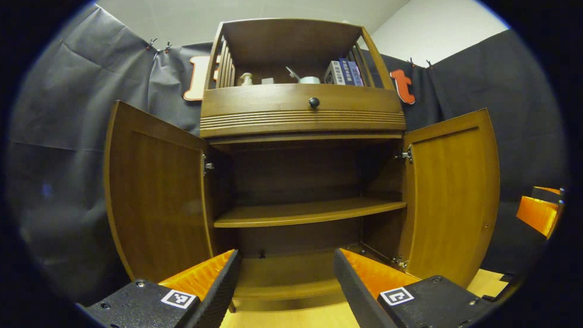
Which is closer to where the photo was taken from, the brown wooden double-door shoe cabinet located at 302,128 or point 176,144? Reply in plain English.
Point 176,144 is closer to the camera.
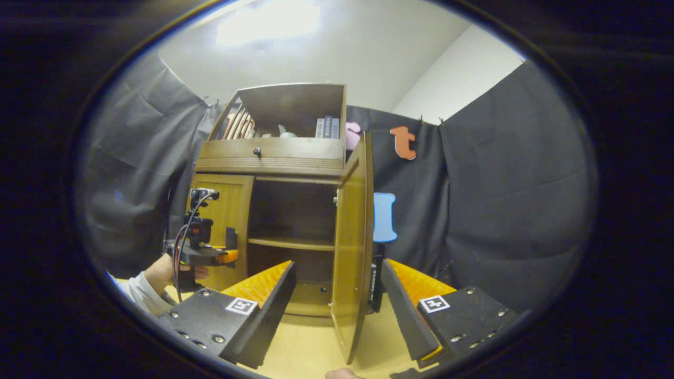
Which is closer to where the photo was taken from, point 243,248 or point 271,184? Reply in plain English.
Point 243,248 is closer to the camera.
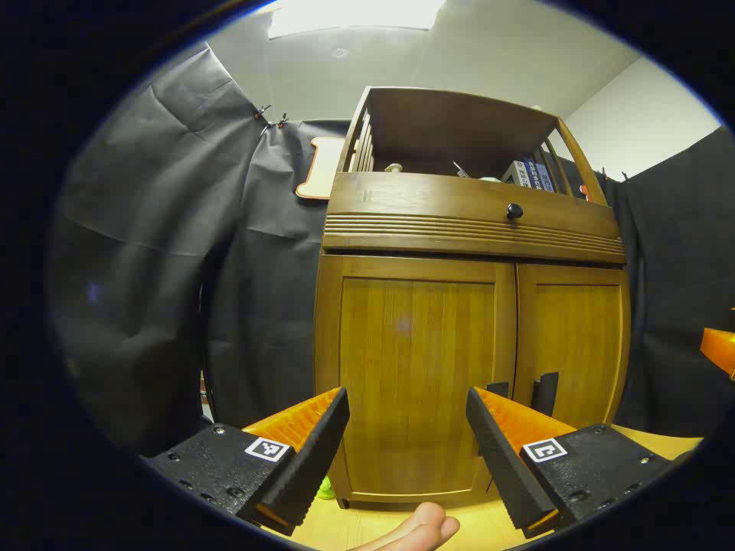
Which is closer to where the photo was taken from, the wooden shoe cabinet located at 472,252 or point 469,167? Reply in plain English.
The wooden shoe cabinet located at 472,252 is closer to the camera.
